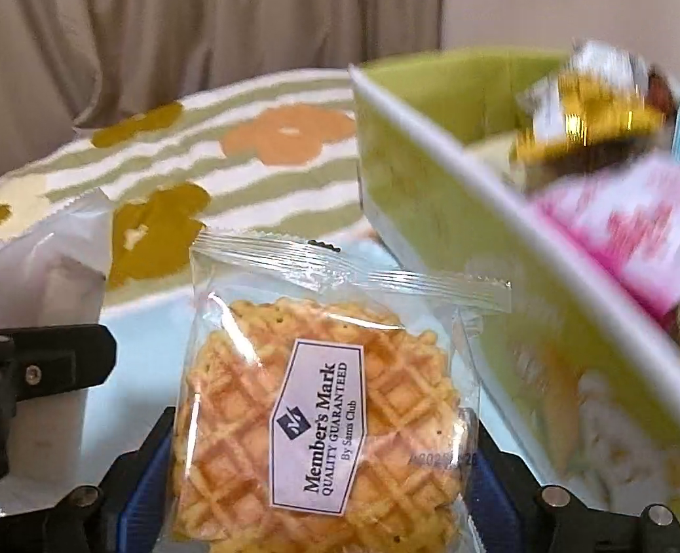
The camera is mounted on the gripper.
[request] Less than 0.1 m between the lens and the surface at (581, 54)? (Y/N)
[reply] N.
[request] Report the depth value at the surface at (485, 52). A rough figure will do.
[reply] 0.28 m.
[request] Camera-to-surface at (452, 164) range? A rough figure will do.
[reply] 0.16 m.
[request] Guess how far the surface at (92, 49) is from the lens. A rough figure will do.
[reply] 0.87 m.
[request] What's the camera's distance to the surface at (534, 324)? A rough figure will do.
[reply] 0.15 m.
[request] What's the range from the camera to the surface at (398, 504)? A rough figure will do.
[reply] 0.08 m.
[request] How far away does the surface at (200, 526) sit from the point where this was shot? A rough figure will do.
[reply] 0.08 m.
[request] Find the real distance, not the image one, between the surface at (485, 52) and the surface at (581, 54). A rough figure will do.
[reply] 0.09 m.
